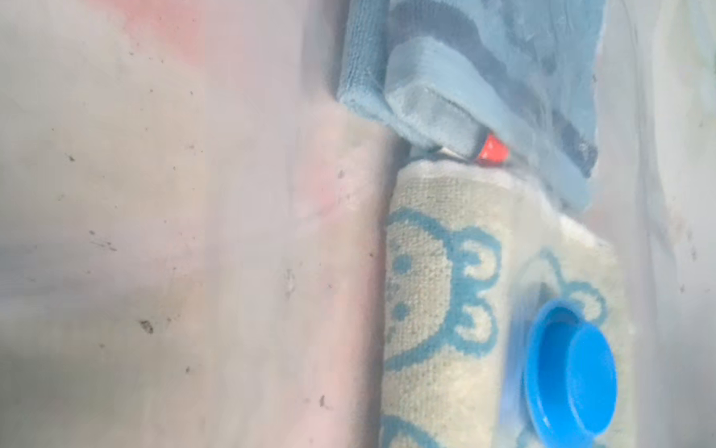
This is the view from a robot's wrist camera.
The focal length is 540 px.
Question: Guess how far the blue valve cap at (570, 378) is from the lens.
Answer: Around 7 inches.

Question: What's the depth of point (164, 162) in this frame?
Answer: Around 5 inches.

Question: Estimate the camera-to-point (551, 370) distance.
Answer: Around 7 inches.

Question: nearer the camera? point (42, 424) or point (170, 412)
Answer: Point (42, 424).

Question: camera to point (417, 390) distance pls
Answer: Around 7 inches.

